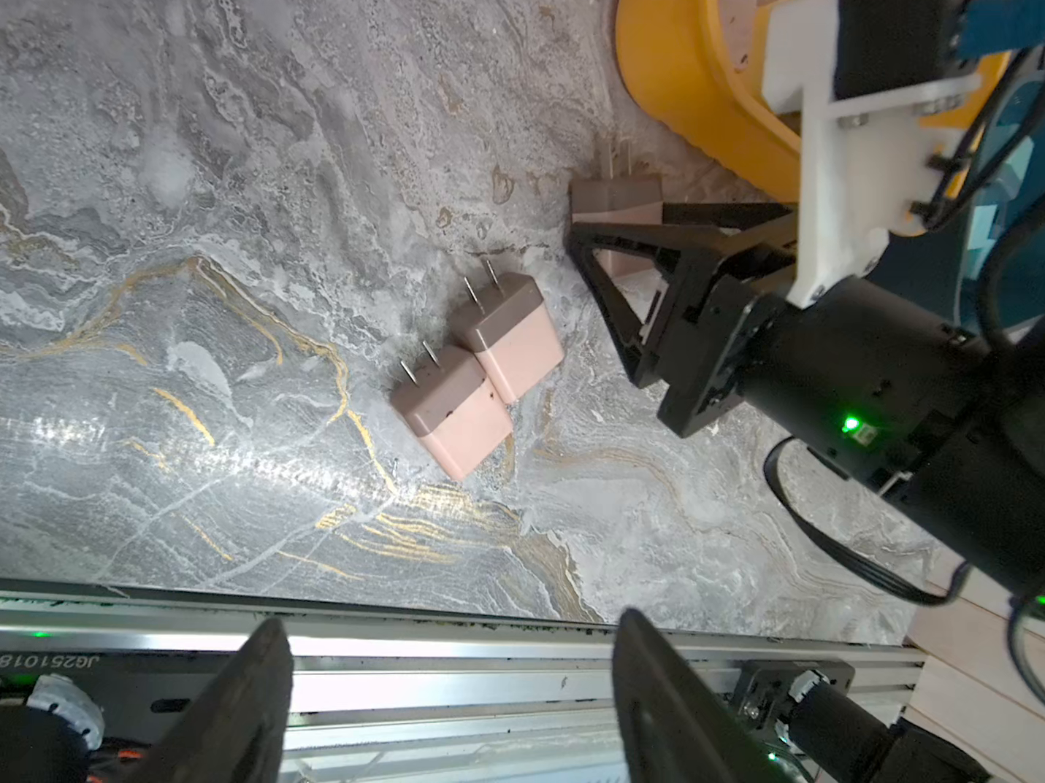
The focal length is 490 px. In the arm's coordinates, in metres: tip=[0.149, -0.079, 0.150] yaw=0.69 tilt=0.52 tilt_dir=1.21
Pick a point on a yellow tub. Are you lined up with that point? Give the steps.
Yellow tub: at (686, 85)
Where the gripper would land: (313, 414)
Offset right in the picture ≈ 0.159 m
Offset up in the picture ≈ 0.131 m
Picture right, in the arm's axes = (cos(yaw), sin(yaw)) = (cos(0.69), sin(0.69)) = (0.771, 0.637)
Picture up, in the arm's axes = (-sin(yaw), cos(yaw)) = (-0.637, 0.771)
Move = offset right × picture right + offset up × picture up = 0.159 × (0.771, 0.637) + 0.131 × (-0.637, 0.771) = (0.039, 0.202) m
New position = tip + move = (0.149, -0.079) + (0.039, 0.202) = (0.188, 0.123) m
Distance to move = √(0.039² + 0.202²) = 0.206 m
Lined up (within 0.02 m)? 0.206 ≥ 0.02, so no
